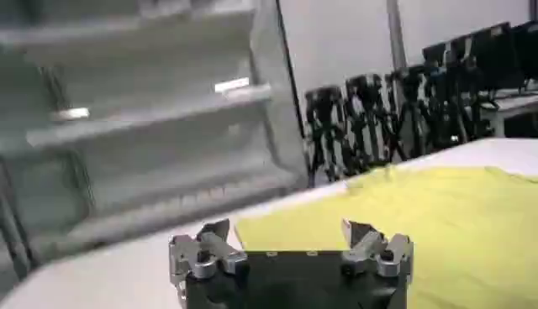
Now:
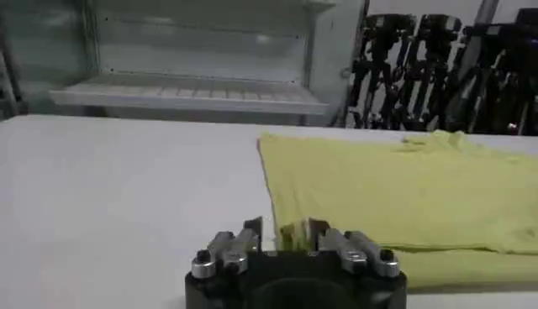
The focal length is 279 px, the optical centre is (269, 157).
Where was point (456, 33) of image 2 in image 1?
[379, 83]
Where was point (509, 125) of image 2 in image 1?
[451, 138]
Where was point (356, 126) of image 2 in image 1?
[328, 181]
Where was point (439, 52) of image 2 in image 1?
[371, 101]
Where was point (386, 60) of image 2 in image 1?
[332, 121]
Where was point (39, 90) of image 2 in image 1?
[46, 242]
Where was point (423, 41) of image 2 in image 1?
[354, 97]
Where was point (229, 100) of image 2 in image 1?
[211, 197]
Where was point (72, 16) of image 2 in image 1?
[65, 170]
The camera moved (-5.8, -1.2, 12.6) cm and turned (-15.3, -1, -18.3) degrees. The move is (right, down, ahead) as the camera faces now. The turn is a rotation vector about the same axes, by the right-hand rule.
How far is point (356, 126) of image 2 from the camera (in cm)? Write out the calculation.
In image 1: (328, 181)
Lens distortion: small
Corrected for the turn = (328, 181) rotated by (15.3, 1, 18.3) degrees = (335, 126)
Shift in x = 335 - 356 = -21 px
Pixels from centre = 335 - 269 = 66 px
Depth = (focal length · move right - pixels from centre · move ahead) / shift = (279 · (-5.8) - 66 · 12.6) / (-21) = (-1618.2 - 831.6) / (-21) = -2449.8 / (-21) = 116.7 cm
